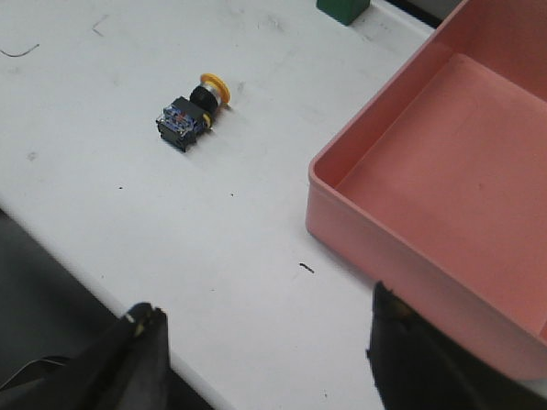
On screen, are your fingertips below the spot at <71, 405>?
No
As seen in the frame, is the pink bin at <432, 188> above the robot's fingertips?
Yes
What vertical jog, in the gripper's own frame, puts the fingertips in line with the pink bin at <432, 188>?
0.066 m down
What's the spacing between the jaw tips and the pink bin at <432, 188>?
About 0.373 m
